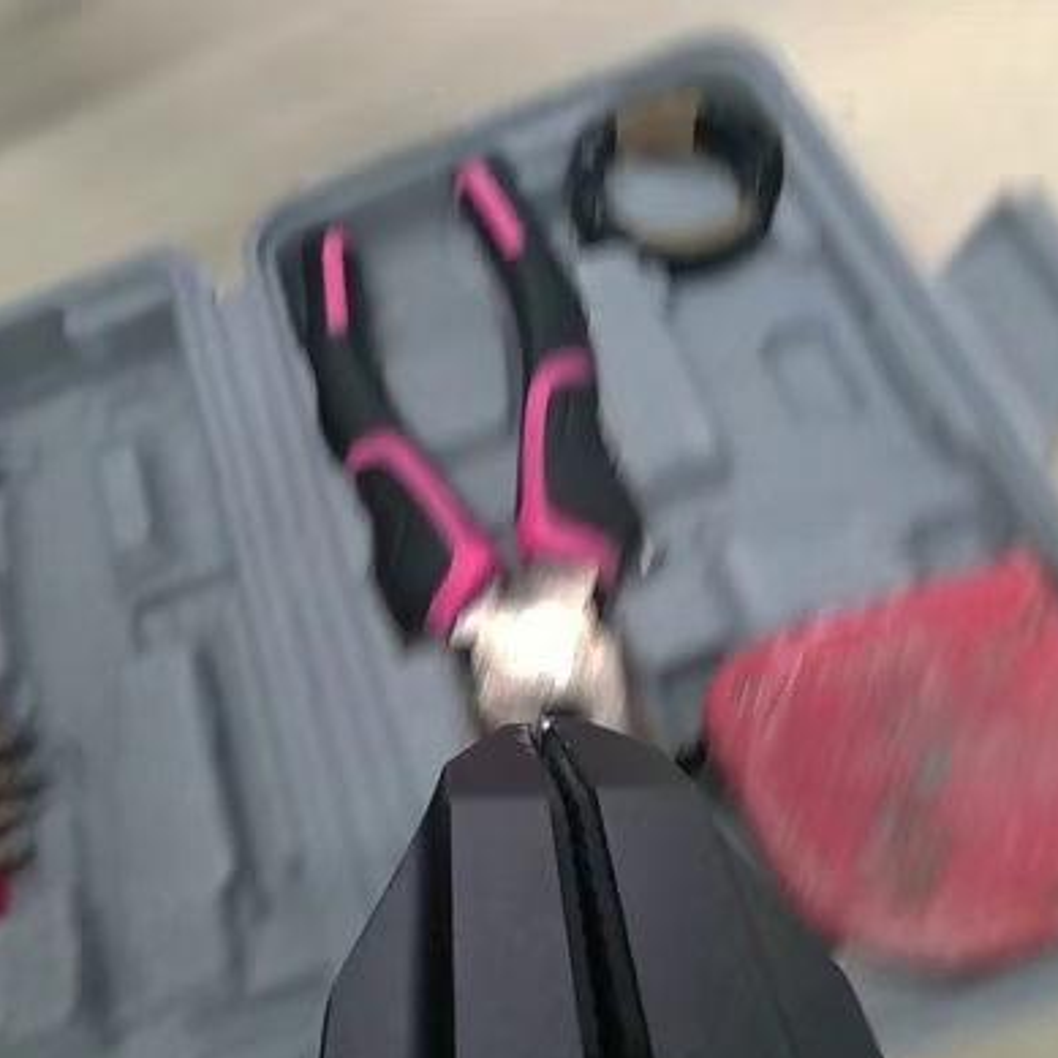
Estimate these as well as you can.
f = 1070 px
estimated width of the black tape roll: 4.4 centimetres
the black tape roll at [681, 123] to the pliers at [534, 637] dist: 12.6 centimetres
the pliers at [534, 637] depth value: 18.5 centimetres
